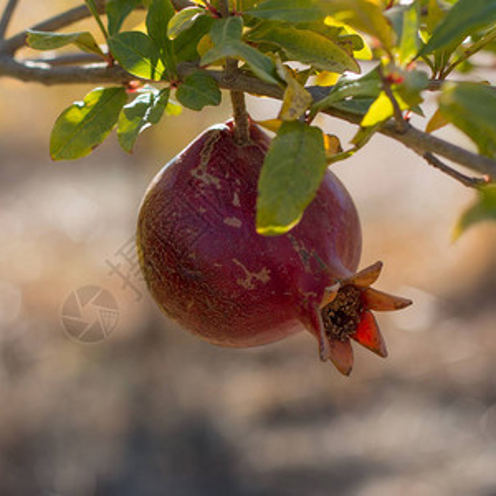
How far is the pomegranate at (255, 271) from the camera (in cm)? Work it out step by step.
Endpoints: (142, 202), (387, 353)
Real size ~ 9.1 cm
Size in the image = sqrt((387 - 142)**2 + (353 - 202)**2) = 288 px
Focal length ~ 3130 px
Depth = focal length * real size / size in the image = 3130 * 9.1 / 288 = 98.9 cm
